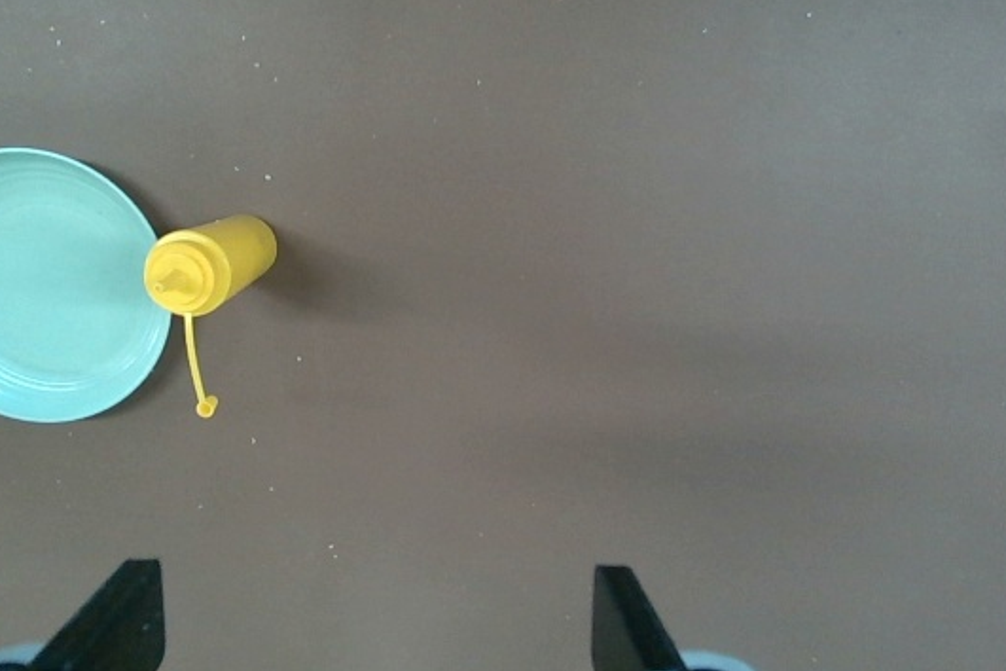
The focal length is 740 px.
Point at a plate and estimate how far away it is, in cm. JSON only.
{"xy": [21, 249], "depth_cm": 53.0}
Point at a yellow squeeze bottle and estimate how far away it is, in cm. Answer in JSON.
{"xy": [197, 268], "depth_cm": 39.3}
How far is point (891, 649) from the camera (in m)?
0.613
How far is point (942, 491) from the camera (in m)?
0.583
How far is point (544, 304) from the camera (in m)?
0.546
